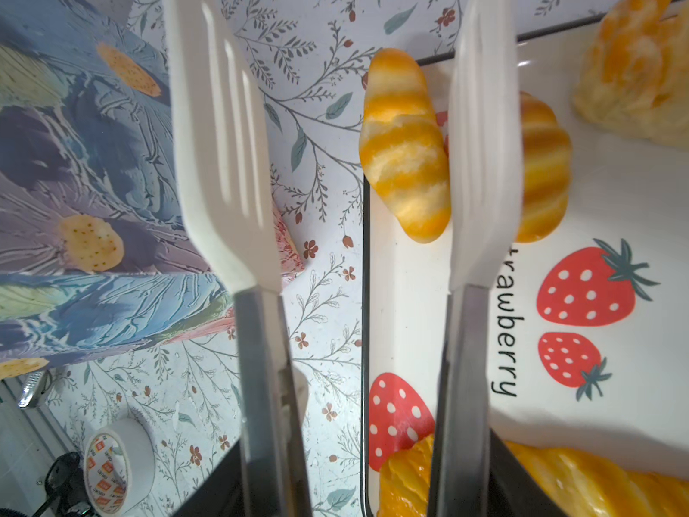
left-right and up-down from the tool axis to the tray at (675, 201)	Right: 18.5 centimetres, up: 3.5 centimetres.
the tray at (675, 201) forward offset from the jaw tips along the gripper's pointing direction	10.2 centimetres.
